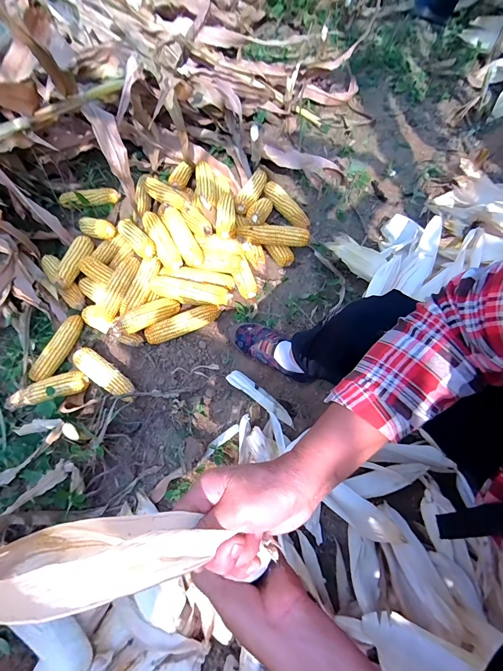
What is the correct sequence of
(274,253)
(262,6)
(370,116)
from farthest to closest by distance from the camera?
(262,6)
(370,116)
(274,253)

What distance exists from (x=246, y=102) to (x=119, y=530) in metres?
1.32

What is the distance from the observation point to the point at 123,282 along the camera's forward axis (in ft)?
2.77

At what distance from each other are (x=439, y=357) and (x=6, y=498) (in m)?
0.83

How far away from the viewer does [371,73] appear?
1356 millimetres

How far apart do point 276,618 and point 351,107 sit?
1499 mm

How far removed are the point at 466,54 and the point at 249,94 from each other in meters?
0.91

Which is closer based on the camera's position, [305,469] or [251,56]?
[305,469]

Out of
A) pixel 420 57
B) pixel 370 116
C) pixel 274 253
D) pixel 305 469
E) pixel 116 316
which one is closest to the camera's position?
pixel 305 469

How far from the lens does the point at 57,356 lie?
830 mm

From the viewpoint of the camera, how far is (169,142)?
114.3 cm

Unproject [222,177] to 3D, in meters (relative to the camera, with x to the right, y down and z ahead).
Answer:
(-0.092, -0.497, 1.052)

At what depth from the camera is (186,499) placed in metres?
0.27

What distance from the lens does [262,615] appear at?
10.89 inches

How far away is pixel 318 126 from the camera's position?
3.993 feet

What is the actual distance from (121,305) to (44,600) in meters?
0.71

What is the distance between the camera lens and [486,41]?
1272 millimetres

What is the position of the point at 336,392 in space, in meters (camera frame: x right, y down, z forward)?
(0.080, 0.054, 0.314)

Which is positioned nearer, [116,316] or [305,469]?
[305,469]

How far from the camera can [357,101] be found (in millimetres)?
1255

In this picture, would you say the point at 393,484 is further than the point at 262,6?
No

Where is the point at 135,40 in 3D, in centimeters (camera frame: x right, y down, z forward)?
(-33.9, -86.2, 97.6)

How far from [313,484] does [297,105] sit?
1.35 metres
